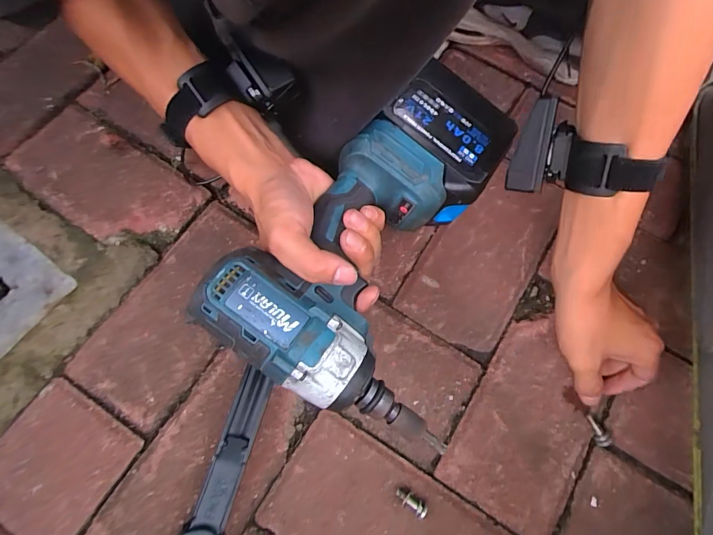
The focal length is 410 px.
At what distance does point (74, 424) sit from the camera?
37.6cm

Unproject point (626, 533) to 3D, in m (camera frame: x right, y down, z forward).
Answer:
(0.240, 0.236, 0.365)

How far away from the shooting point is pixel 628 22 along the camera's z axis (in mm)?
230

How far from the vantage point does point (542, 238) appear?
0.456 meters

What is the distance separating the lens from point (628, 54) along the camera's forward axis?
0.771 ft

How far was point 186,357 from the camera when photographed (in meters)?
0.404

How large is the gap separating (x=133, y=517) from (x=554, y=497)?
0.372 m

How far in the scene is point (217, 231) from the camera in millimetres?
449

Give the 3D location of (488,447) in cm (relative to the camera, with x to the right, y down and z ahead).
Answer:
(12.2, 16.7, 38.1)

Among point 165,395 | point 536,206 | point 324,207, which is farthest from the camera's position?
point 536,206

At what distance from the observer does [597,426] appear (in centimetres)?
38.6

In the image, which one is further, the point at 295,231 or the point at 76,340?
the point at 76,340

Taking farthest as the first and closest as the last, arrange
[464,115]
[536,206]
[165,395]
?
[536,206]
[165,395]
[464,115]

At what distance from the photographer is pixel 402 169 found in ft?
1.012

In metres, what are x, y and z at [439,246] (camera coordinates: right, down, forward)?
(0.091, -0.024, 0.450)

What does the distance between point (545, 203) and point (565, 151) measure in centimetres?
17.6

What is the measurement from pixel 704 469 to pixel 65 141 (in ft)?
2.284

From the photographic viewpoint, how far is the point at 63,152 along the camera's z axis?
475mm

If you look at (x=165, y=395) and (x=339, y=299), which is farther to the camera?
(x=165, y=395)

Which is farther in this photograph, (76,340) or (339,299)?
(76,340)

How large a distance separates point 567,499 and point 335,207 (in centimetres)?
33.5

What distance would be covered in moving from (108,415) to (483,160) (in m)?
0.404

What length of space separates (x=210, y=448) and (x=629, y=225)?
0.387 metres
